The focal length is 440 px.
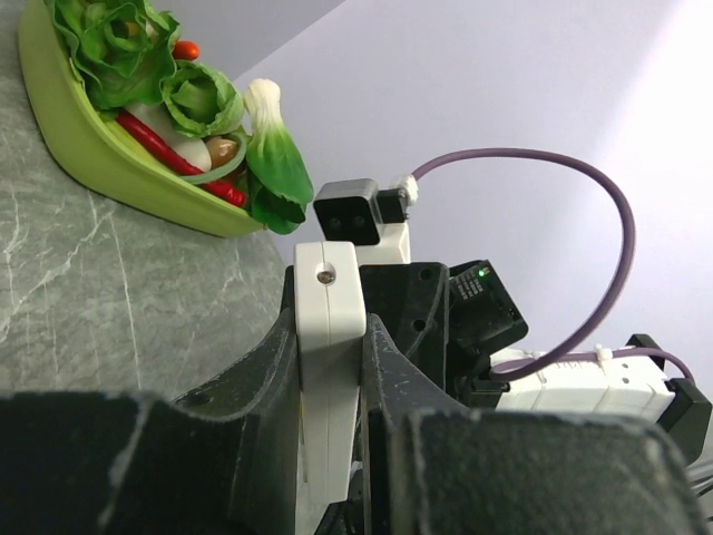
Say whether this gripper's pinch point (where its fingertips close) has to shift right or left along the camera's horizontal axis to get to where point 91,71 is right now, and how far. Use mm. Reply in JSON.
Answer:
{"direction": "left", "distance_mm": 232}

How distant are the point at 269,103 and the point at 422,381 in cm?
62.8

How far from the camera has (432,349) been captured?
25.2cm

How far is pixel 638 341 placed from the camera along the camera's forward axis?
0.450m

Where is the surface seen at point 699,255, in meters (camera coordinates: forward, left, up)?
(0.694, -0.554, 0.023)

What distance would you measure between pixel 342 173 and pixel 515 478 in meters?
0.802

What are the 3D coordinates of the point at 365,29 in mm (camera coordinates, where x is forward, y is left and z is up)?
(783, -20, 435)

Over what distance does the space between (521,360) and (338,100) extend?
596 millimetres

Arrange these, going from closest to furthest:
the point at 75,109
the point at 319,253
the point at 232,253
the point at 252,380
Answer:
1. the point at 252,380
2. the point at 319,253
3. the point at 75,109
4. the point at 232,253

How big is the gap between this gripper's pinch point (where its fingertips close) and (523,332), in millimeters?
237

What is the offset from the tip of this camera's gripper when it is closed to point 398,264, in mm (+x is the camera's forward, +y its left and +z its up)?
(124, -33, 21)

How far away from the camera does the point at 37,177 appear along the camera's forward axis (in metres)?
0.394

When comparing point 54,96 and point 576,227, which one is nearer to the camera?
point 54,96

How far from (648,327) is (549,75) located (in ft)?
1.477

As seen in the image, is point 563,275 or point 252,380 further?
point 563,275

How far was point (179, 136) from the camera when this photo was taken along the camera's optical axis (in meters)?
0.503

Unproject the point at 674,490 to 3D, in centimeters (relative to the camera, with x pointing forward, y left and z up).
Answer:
(3.1, -2.3, -1.6)

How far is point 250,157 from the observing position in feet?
1.889

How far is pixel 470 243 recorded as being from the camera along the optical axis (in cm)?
76.8

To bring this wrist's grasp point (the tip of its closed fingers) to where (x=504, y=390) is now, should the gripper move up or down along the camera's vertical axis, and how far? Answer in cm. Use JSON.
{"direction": "down", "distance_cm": 8.5}

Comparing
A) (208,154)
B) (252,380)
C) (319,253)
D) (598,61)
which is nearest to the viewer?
(252,380)

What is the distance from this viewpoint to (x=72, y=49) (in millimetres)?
372

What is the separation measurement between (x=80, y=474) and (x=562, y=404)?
43.2 cm

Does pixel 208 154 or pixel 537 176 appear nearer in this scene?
pixel 208 154

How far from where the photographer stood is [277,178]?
1.838ft

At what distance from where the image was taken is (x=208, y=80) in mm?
457

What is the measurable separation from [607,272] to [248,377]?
775mm
